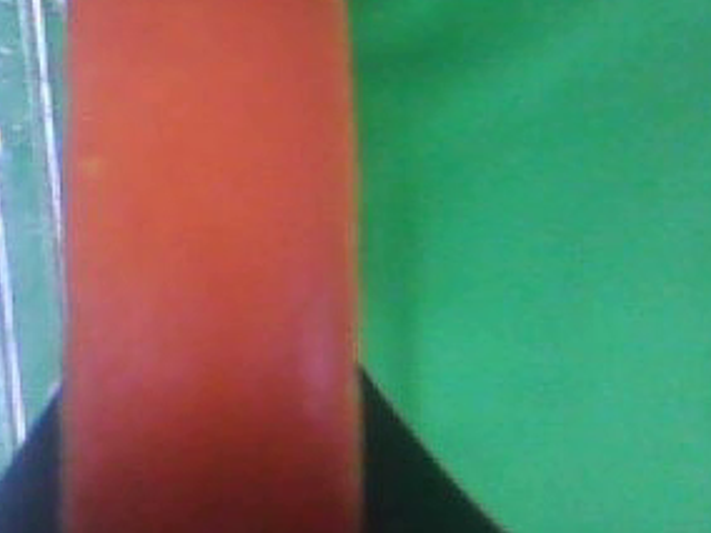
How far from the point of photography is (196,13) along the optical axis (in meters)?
0.076

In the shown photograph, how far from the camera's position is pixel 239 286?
0.076m

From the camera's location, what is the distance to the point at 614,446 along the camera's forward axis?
0.254m

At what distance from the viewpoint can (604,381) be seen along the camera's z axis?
0.249 metres

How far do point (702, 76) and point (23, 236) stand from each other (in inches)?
4.94

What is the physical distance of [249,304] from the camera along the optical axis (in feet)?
0.249

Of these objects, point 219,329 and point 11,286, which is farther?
point 11,286

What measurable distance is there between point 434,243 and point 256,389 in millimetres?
162

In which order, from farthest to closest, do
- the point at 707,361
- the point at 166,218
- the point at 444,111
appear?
the point at 707,361 > the point at 444,111 > the point at 166,218

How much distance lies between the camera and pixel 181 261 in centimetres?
7.5

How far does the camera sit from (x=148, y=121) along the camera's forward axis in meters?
0.075

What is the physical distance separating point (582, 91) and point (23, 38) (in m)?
0.100

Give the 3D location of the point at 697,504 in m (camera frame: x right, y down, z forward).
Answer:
(0.064, 0.045, 0.260)

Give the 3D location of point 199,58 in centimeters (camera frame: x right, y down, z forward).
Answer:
(-0.9, -1.3, 7.5)

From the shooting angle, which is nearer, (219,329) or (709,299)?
(219,329)

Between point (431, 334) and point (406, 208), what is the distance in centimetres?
2.5

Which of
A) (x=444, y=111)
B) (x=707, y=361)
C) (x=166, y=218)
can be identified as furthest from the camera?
(x=707, y=361)

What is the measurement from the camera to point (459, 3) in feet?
0.728

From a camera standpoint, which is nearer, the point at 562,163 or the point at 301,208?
the point at 301,208

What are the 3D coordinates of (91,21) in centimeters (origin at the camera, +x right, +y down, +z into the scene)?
(-1.7, -1.6, 7.7)

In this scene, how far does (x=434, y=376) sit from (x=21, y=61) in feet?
0.321

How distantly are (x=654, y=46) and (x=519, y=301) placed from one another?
0.052m

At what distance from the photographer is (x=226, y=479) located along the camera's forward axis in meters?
0.076
